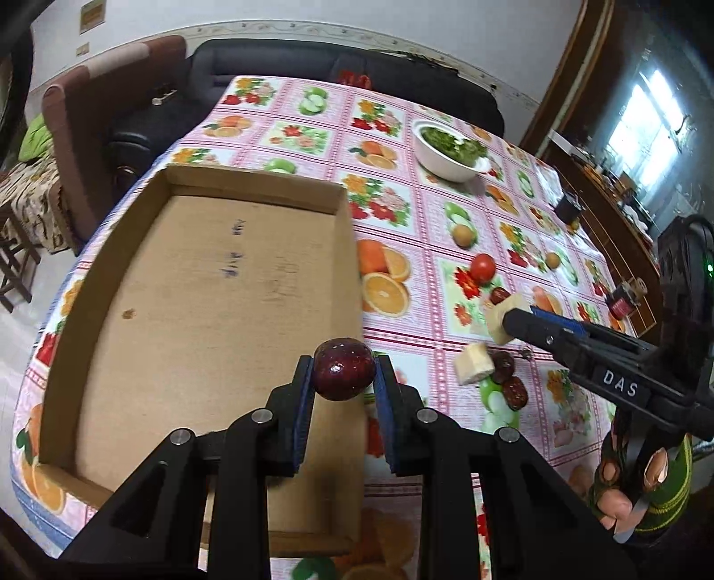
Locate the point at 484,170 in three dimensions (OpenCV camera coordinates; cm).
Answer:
(22.5, -19.5, 36.5)

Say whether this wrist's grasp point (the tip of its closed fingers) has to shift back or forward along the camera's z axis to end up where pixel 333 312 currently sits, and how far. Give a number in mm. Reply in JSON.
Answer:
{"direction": "forward", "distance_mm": 88}

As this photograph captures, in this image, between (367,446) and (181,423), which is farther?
(367,446)

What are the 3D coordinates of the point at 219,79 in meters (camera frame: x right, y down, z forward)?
(-0.651, -1.124, 1.012)

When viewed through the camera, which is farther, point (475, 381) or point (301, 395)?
point (475, 381)

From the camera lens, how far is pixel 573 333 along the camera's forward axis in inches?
4.42

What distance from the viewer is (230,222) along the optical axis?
248mm

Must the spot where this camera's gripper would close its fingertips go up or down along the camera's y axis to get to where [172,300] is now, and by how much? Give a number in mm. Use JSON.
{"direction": "up", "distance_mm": 29}

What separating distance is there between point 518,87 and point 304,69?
1.39 metres

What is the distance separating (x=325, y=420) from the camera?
0.552 feet

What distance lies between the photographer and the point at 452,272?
11.20 inches

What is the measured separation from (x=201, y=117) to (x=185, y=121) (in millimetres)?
128

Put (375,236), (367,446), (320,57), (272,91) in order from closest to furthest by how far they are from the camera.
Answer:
(367,446)
(375,236)
(272,91)
(320,57)

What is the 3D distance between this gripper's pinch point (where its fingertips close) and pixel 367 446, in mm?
81

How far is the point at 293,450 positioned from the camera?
69 mm

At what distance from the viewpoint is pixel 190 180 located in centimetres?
24.3

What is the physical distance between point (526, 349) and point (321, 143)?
1.300 feet

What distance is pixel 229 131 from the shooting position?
35.2 cm

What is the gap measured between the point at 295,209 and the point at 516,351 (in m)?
0.28

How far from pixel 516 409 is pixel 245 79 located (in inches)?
26.07

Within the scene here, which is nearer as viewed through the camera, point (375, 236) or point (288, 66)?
point (375, 236)

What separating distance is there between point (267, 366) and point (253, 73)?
4.994ft

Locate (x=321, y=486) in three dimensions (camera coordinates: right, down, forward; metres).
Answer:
(-0.014, 0.121, 0.141)

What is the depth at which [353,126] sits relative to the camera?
0.42 m

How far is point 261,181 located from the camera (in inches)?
10.07

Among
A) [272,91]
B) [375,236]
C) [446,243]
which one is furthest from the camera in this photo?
[272,91]

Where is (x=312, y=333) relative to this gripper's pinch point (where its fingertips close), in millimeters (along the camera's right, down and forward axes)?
(-23, -5, 74)
